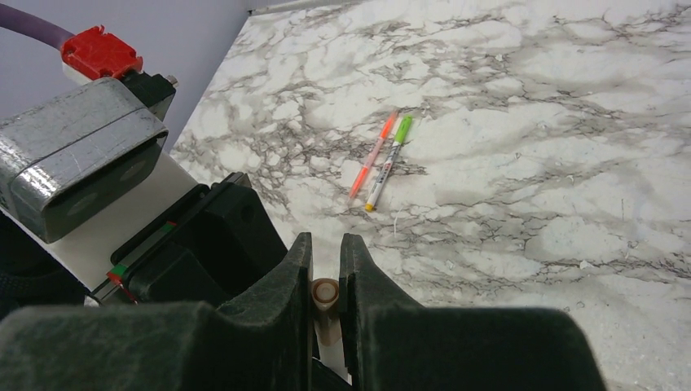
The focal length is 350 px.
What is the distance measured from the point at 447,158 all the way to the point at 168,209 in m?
0.35

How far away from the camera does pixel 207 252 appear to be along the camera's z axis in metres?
0.15

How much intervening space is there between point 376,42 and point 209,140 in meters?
0.36

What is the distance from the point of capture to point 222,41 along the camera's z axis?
0.83 meters

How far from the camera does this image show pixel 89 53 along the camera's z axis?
4.57 inches

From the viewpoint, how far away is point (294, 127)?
58.2 cm

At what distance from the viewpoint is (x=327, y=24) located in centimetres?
66.3

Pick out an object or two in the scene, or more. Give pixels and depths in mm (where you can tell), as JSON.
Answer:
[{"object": "marble", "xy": [530, 121], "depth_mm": 405}, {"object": "tan cap", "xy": [327, 296]}, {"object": "white barrel", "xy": [333, 349]}, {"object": "orange-red pen", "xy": [372, 156], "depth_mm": 478}]

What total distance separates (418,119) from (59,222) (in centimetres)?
43.1

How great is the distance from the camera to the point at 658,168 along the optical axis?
32.9 cm

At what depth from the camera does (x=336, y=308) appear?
0.07m

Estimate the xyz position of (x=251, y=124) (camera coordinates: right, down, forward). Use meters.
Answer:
(-0.175, -0.133, 0.638)

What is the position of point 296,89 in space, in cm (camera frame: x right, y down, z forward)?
(-9.2, -19.2, 62.2)

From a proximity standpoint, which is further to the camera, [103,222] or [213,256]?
[213,256]

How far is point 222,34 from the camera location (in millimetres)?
825

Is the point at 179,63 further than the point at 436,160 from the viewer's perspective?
Yes

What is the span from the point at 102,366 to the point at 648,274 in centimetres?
39.1
